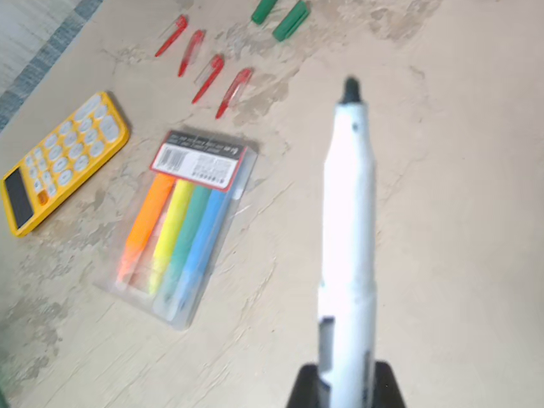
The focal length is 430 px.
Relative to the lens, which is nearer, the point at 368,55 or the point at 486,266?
the point at 486,266

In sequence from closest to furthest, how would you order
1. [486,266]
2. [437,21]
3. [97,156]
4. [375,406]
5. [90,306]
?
[375,406]
[486,266]
[437,21]
[90,306]
[97,156]

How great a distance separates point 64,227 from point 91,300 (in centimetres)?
8.7

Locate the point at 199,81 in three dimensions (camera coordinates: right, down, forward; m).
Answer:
(-0.067, -0.112, 0.424)

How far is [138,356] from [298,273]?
0.141 m

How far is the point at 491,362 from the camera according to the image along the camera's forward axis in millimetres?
238

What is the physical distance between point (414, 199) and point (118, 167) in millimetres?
295

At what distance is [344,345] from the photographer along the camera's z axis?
7.2 centimetres

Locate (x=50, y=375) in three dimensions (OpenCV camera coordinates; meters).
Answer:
(-0.173, 0.126, 0.405)

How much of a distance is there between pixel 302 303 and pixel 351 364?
0.237 m

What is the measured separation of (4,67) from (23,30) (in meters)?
0.052

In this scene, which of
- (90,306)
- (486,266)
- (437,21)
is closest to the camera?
(486,266)

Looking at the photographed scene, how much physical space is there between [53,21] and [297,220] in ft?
1.612

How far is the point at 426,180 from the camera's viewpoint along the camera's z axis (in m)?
0.286

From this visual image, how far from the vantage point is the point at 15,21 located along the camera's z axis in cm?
59.4

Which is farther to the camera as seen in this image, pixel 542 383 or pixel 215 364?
pixel 215 364

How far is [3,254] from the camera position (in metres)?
0.489

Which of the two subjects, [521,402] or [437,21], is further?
[437,21]

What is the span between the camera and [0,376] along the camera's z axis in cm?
43.3

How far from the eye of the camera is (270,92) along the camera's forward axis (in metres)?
0.383

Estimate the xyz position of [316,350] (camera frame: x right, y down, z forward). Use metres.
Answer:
(0.032, 0.088, 0.293)

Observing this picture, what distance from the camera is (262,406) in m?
0.301

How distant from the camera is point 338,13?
37.2 cm
